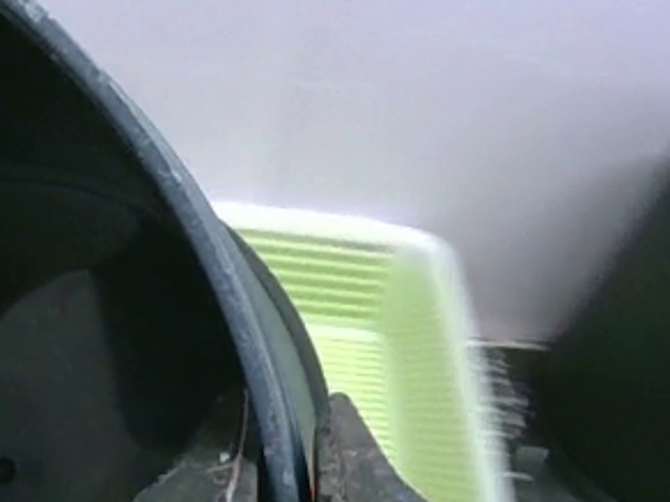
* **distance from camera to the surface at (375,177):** 76.6 cm
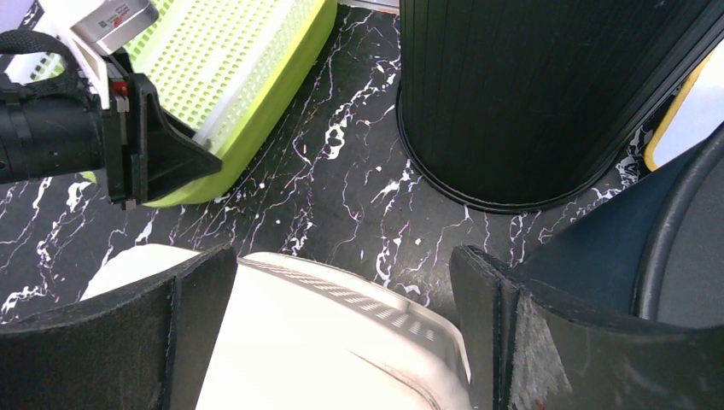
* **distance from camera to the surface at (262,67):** 35.3 cm
